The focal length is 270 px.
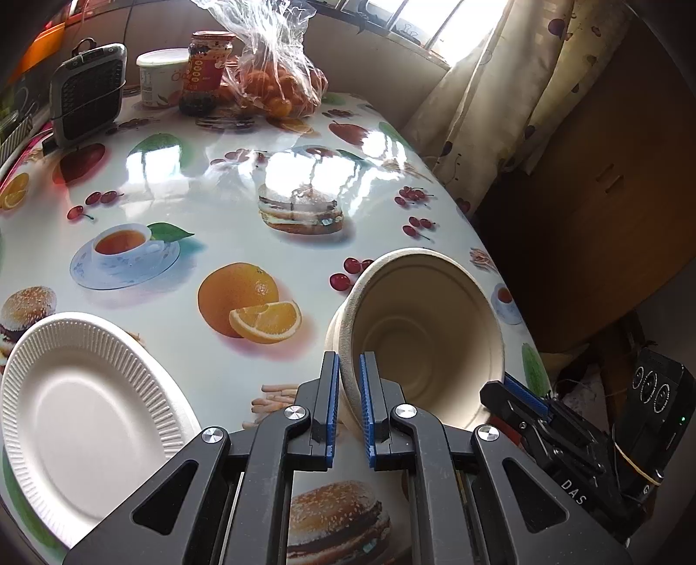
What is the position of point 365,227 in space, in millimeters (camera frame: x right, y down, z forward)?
(21, -73, 297)

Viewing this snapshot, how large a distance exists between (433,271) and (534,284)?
915 millimetres

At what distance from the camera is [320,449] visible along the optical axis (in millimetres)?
69

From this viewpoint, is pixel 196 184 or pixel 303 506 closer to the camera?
pixel 303 506

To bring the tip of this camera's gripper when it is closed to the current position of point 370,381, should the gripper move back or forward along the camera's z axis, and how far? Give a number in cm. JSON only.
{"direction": "back", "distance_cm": 3.2}

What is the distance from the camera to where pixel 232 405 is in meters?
0.15

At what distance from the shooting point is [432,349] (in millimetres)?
197

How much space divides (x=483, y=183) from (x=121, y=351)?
0.70 m

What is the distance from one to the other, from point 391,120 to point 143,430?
87.1 centimetres

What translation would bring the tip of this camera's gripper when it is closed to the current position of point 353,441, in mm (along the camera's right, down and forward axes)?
(5, 76, 45)

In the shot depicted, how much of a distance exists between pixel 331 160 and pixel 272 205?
14.3 centimetres

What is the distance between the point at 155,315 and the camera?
0.519ft

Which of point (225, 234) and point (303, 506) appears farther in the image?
point (225, 234)

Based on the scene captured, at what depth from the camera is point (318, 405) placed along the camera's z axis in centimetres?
8.6

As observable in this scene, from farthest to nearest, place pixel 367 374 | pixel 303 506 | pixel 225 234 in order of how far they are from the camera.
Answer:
1. pixel 225 234
2. pixel 303 506
3. pixel 367 374

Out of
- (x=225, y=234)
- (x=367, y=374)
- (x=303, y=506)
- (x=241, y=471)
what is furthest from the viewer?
(x=225, y=234)

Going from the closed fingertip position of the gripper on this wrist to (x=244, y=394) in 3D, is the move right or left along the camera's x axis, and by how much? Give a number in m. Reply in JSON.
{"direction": "left", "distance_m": 0.068}

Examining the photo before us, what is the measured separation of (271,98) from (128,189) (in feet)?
0.85

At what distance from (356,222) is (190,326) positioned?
20.5 cm

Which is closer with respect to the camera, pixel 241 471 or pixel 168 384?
pixel 241 471

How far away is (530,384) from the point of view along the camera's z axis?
286 millimetres

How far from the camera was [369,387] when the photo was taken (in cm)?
9.6

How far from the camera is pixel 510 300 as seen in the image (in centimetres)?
35.1

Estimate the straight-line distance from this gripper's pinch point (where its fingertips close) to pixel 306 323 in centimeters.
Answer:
8.5

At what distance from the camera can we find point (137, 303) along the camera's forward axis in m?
0.15

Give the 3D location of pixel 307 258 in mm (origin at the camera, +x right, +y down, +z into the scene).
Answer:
(-35, -30, 241)

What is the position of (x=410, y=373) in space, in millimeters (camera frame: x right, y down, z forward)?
(49, 61, 192)
